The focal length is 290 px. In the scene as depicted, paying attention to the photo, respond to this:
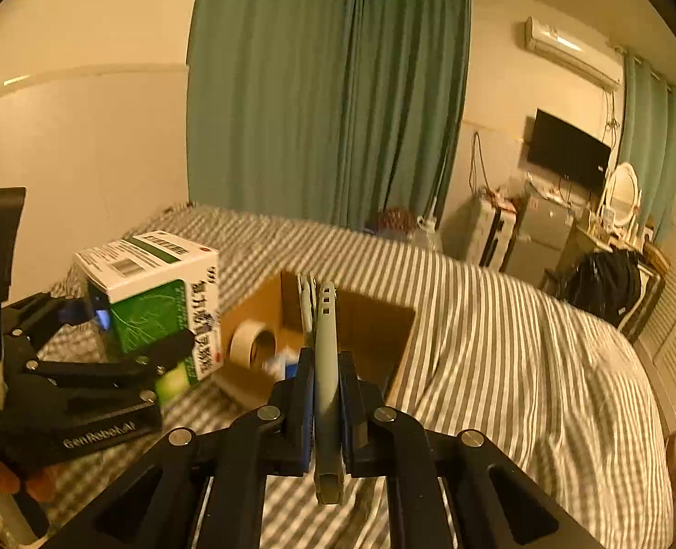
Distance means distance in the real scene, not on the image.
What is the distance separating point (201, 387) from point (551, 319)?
72.6 centimetres

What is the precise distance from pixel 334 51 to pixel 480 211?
5.081 ft

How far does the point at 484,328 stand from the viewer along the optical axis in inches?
18.96

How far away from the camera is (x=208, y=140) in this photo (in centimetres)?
92.8

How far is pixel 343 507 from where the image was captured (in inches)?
9.34

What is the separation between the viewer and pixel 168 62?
0.572m

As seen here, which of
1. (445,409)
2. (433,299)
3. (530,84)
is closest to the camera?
(445,409)

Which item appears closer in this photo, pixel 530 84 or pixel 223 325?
pixel 223 325

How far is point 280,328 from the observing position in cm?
48.0

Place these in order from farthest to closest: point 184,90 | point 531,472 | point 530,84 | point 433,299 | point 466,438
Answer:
point 530,84
point 184,90
point 433,299
point 531,472
point 466,438

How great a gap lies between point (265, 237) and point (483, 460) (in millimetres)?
739

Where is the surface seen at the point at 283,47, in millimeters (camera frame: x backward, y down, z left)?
(-1109, -1171, 262)

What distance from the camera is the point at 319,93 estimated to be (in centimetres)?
164.3

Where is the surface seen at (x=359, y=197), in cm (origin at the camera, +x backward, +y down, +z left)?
(-243.7, -66.8, -19.1)

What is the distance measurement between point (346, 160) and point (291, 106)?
0.915 m

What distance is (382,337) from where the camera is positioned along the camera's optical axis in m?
0.424

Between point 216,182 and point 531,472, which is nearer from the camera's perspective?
point 531,472

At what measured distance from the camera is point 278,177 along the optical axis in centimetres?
151.5

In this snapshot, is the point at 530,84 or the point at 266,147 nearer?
the point at 266,147

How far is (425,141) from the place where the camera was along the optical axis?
6.800 ft

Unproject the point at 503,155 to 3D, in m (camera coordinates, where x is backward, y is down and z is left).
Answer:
(-1.792, -0.919, -1.279)

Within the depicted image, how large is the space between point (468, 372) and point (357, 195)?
7.192 feet

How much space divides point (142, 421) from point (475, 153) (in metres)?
2.356
